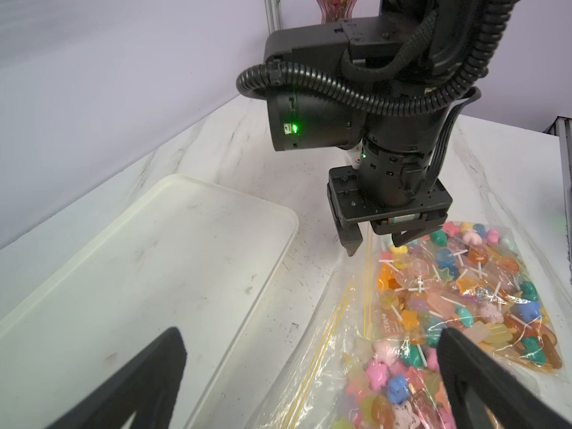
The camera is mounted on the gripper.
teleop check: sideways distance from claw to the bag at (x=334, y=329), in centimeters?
right: 2.3 cm
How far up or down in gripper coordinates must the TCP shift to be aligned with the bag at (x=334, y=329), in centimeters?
down: 16.4 cm
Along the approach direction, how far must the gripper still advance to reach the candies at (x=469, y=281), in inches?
6.9 in
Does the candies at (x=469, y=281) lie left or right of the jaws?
right
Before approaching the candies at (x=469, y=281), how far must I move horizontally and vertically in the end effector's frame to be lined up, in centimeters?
right: 19.2 cm, then down: 14.1 cm
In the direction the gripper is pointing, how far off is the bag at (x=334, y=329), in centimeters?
13.2 cm
